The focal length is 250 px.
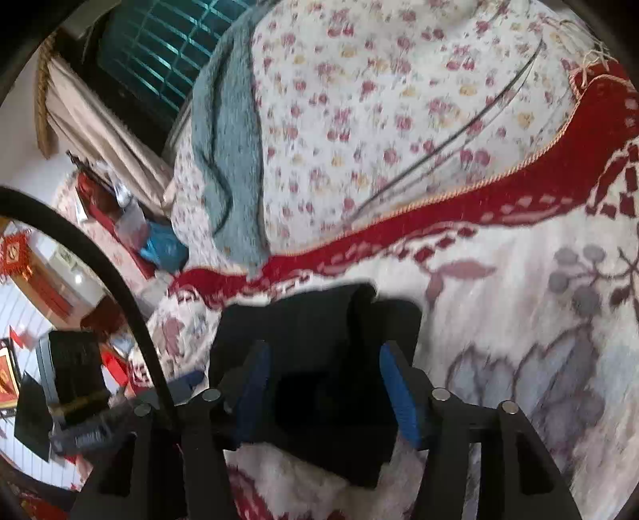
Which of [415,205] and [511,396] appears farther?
[415,205]

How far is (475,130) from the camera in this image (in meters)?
0.248

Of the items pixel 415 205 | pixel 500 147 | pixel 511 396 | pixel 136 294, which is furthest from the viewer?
pixel 136 294

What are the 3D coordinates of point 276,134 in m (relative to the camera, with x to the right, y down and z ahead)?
(-0.098, -0.323, 0.458)

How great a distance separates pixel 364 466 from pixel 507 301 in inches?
6.48

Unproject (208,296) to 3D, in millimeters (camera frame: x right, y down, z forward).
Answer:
(-370, 42, 741)

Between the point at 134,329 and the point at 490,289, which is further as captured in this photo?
the point at 490,289

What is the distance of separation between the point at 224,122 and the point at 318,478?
0.696m

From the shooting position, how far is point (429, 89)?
266 millimetres

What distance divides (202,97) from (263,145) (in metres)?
0.237

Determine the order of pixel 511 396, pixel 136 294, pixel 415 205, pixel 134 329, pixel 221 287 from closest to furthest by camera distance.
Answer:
pixel 134 329, pixel 511 396, pixel 415 205, pixel 221 287, pixel 136 294

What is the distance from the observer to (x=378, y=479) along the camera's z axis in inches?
5.01

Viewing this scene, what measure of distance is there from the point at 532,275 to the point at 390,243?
20.4 centimetres

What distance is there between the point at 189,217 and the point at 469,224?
94.2cm

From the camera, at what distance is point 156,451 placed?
0.164 ft

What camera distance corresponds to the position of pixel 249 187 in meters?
0.548

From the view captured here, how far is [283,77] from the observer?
37.2cm

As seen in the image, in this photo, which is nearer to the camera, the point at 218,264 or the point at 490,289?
the point at 490,289

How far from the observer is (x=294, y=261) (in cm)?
54.0

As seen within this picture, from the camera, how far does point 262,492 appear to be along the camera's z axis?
176mm

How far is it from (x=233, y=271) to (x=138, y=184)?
78.1cm

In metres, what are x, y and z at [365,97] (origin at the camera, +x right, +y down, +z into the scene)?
(0.077, -0.328, 0.337)

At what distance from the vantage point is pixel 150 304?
148.8cm
